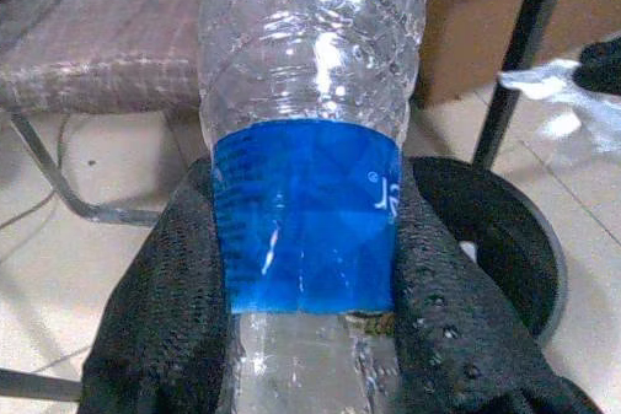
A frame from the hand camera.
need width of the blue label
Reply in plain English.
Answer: The span of the blue label from edge to edge is 1.0in.
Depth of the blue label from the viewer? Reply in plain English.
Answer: The estimated depth of the blue label from the camera is 2.6in.
